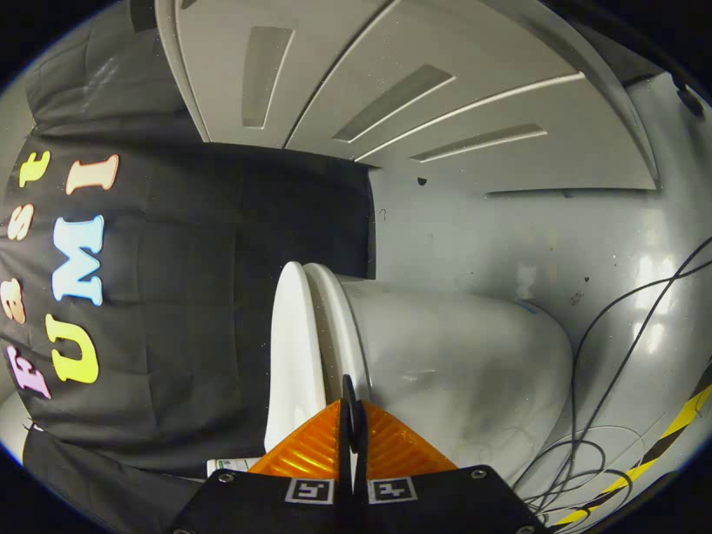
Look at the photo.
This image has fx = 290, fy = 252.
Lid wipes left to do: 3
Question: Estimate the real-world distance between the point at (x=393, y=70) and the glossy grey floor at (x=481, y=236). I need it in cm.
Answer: Roughly 53.0 cm

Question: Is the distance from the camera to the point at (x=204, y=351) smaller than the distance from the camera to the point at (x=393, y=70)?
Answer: No

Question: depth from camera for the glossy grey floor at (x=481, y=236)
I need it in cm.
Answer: Roughly 62.4 cm

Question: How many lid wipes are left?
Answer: There are 3 lid wipes left to do.

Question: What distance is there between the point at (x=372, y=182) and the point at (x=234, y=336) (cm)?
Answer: Roughly 89.9 cm

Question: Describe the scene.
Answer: A wide-angle view shows a white toilet-like fixture on a glossy grey floor, with a grey panelled unit above it in the frame. A black cloth with colourful letters hangs on the left, and dark cables lie on the right. An orange-fingered gripper reaches in from the bottom.

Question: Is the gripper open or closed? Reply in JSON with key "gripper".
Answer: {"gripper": "closed"}

